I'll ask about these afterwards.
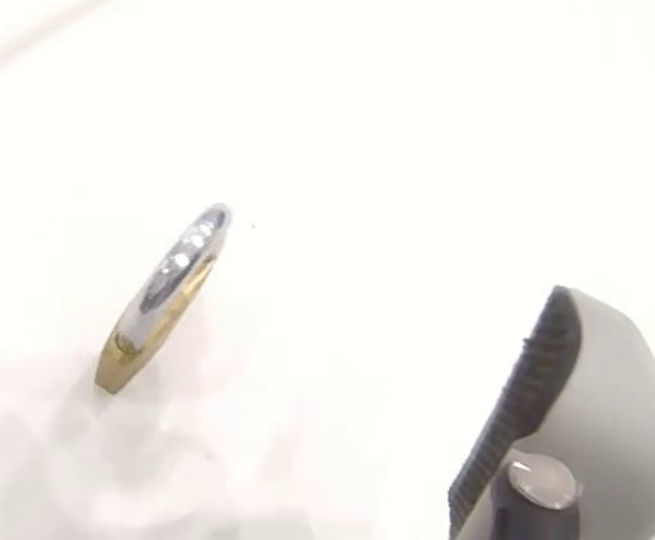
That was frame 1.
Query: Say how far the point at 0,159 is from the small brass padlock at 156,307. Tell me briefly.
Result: Around 93 mm.
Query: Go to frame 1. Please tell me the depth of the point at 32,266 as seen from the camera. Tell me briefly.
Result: The point at 32,266 sits about 174 mm away.
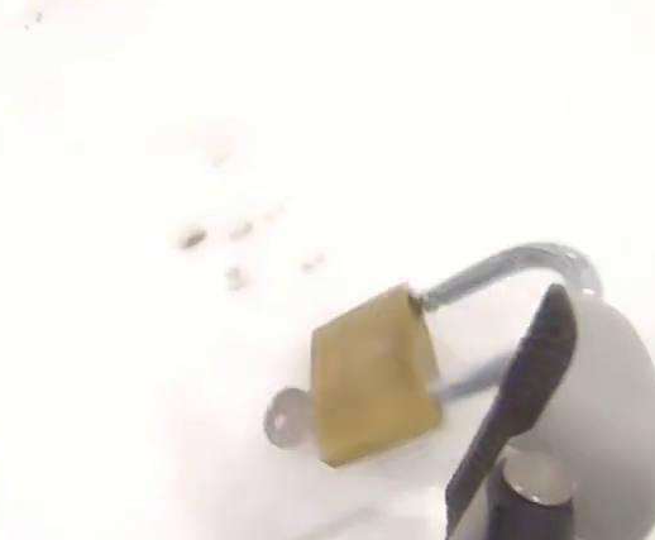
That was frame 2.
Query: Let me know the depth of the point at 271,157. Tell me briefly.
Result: Looks like 228 mm.
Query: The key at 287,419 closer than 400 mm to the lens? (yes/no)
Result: Yes
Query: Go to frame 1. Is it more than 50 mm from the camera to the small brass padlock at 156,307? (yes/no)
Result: Yes
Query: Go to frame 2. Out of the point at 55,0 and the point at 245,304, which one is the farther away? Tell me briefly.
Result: The point at 55,0.
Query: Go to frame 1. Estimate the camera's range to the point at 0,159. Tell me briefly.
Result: Close to 181 mm.
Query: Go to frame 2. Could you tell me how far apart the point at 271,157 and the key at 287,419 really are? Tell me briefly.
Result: 96 mm or so.
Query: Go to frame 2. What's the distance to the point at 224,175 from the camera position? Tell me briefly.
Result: About 230 mm.
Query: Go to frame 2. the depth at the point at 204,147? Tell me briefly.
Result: About 237 mm from the camera.
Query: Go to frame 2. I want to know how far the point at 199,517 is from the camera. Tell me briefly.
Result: Roughly 189 mm from the viewpoint.
